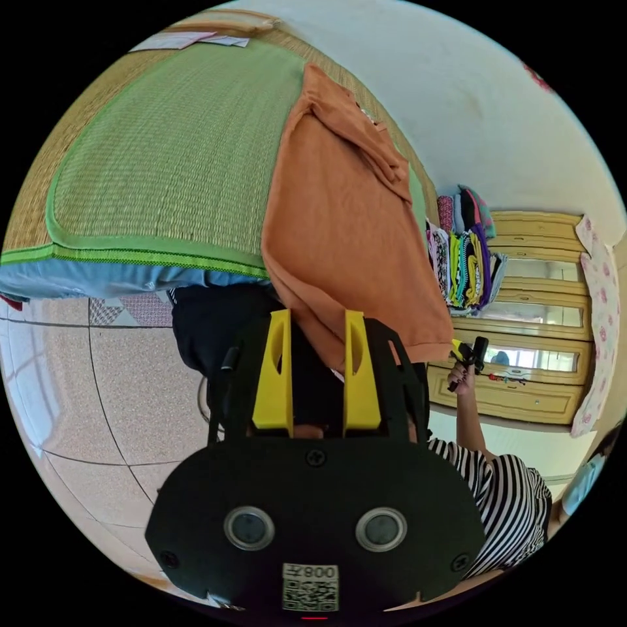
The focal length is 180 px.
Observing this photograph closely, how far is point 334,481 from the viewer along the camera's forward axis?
41mm

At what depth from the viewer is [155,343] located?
60.0 centimetres

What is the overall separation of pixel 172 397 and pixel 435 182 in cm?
245.8

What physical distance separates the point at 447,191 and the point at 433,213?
22.08 inches

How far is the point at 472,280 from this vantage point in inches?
30.78

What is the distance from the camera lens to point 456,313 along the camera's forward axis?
156.1cm

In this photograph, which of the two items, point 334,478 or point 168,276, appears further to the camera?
point 168,276

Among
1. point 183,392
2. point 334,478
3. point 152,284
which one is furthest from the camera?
point 183,392

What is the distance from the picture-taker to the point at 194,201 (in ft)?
0.551

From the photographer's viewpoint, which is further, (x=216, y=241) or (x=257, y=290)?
(x=257, y=290)

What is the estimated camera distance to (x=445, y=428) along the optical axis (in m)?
1.501

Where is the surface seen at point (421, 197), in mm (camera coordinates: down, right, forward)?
(-769, 673, 895)

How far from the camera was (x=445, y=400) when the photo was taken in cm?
166.7

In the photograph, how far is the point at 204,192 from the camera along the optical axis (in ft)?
0.572

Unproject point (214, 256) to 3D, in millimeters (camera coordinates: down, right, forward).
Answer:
(-75, -121, 193)

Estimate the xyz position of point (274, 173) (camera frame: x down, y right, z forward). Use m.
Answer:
(-0.225, -0.063, 0.227)

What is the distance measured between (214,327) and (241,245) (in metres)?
0.116

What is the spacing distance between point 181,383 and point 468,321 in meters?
2.400

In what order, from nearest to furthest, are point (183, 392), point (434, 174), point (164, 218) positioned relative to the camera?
1. point (164, 218)
2. point (183, 392)
3. point (434, 174)

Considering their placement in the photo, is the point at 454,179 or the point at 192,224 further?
the point at 454,179

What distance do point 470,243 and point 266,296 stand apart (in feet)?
3.841

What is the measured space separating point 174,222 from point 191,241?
3.3cm

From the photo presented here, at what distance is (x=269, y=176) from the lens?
0.238 metres
